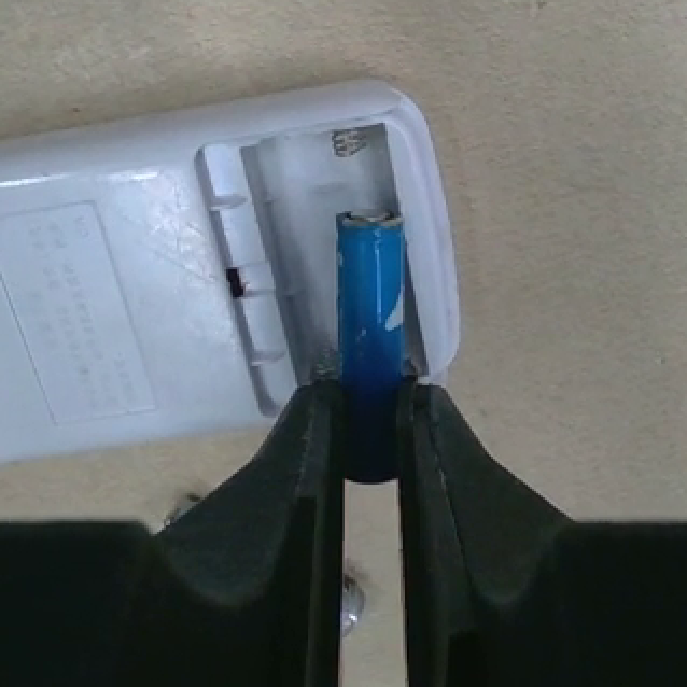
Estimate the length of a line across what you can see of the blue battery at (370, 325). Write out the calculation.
Actual size ≈ 3.9 cm
Endpoints: (370, 212), (370, 481)
Size in the image = 481 - 212 = 269 px
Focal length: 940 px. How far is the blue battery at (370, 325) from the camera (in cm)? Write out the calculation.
Distance = focal length · actual size / size in the image = 940 · 3.9 / 269 = 13.6 cm
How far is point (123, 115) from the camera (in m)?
0.15
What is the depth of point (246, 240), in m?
0.14
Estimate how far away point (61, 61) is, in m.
0.15
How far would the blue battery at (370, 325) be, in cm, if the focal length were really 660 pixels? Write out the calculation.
Distance = focal length · actual size / size in the image = 660 · 3.9 / 269 = 9.6 cm
